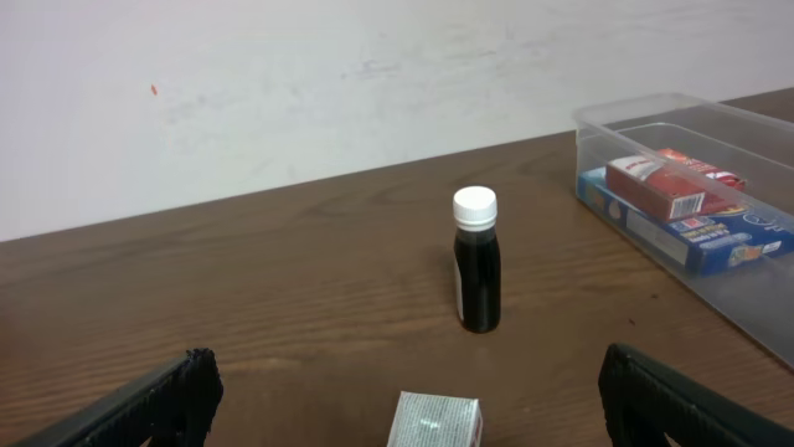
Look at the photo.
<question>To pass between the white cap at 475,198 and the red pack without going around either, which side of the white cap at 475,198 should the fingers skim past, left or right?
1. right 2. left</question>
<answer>1.</answer>
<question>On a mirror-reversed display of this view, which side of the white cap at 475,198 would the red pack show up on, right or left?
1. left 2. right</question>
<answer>1.</answer>
